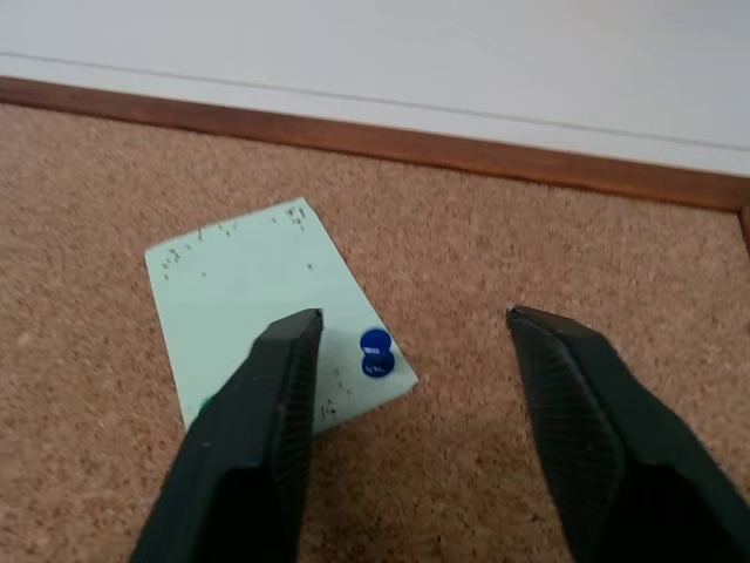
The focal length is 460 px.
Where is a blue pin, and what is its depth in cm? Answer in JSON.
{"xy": [379, 360], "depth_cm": 10.6}
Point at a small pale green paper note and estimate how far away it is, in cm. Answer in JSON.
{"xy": [238, 275], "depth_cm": 13.1}
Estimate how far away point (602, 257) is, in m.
0.131
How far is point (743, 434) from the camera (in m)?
0.096
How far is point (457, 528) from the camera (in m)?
0.087
